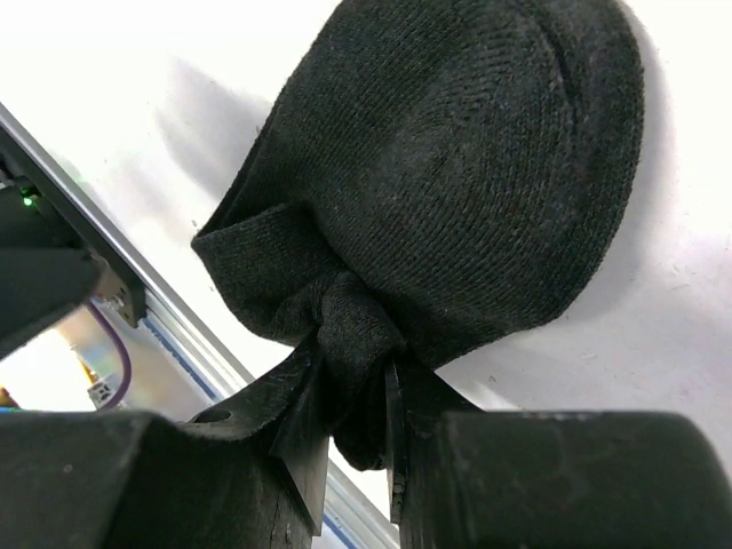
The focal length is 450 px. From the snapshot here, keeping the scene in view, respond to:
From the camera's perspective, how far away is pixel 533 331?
11.8cm

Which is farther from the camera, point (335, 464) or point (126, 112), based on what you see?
point (335, 464)

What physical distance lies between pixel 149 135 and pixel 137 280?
0.14m

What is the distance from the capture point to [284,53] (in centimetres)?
12.1

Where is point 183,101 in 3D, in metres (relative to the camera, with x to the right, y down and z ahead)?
(-0.070, -0.063, 0.164)

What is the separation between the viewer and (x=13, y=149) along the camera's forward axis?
0.32 metres

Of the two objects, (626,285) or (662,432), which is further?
(626,285)

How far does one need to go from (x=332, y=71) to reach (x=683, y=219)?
7.8cm

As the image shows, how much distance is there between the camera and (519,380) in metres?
0.13

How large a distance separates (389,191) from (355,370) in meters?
0.04

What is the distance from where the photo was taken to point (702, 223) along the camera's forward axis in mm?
80

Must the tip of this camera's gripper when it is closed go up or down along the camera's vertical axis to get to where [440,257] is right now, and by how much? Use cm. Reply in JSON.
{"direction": "up", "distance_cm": 2.2}

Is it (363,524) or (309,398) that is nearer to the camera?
(309,398)

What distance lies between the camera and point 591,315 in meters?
0.10

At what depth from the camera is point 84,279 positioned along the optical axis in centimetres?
12.9

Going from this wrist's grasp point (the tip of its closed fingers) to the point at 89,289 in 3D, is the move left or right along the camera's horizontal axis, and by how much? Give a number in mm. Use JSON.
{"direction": "left", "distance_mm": 77}

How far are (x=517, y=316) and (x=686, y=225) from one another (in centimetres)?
3.7

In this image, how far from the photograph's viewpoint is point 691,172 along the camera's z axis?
77 millimetres

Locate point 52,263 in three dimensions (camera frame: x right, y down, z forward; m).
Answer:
(-0.095, -0.003, 0.131)

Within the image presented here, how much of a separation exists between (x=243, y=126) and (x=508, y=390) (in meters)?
0.12

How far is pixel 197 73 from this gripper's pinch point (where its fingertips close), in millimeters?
101

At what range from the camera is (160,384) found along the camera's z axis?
1.410 feet

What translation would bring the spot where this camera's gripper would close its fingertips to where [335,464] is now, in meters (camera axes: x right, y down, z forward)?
(-0.018, 0.095, 0.115)

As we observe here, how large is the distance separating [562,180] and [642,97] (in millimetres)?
17

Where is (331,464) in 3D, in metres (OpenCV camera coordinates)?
(-0.026, 0.115, 0.268)

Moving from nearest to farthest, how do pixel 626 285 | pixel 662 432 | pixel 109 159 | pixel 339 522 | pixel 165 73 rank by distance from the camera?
pixel 662 432, pixel 626 285, pixel 165 73, pixel 109 159, pixel 339 522

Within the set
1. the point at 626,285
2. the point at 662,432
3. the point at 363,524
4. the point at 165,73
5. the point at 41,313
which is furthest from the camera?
the point at 363,524
